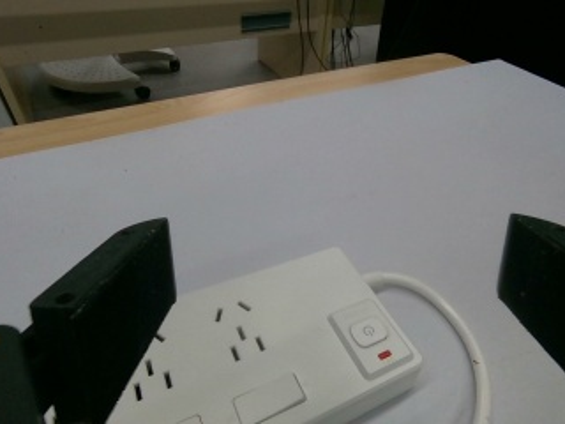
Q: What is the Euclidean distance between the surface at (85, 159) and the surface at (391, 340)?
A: 28cm
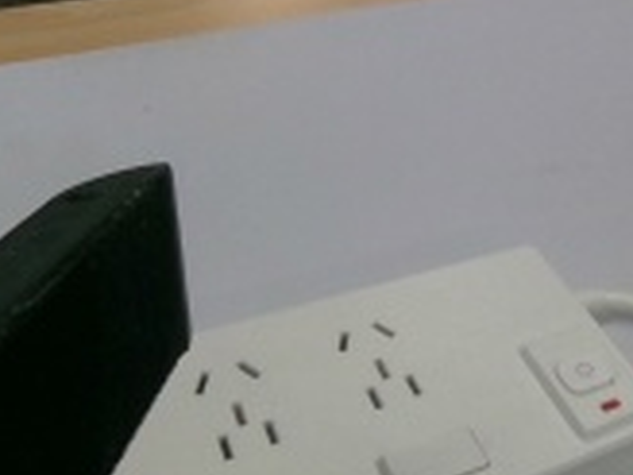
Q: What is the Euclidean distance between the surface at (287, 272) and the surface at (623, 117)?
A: 20cm
